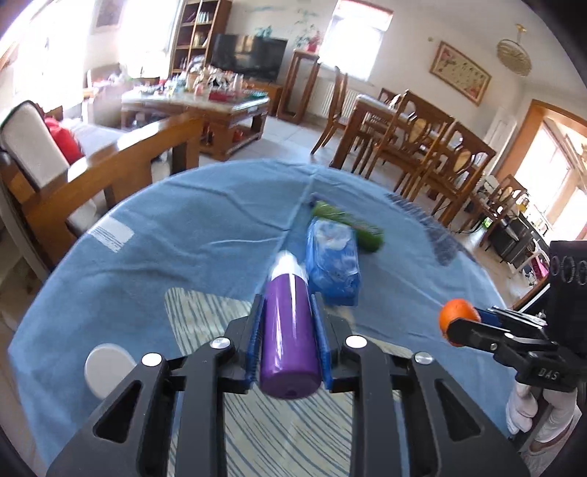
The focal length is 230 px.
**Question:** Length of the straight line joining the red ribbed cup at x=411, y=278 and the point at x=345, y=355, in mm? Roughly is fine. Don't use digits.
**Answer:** not in view

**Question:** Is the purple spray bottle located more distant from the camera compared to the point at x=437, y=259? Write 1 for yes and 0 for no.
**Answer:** 0

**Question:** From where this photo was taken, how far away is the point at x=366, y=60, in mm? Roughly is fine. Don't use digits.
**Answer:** two thousand four hundred ninety-eight millimetres

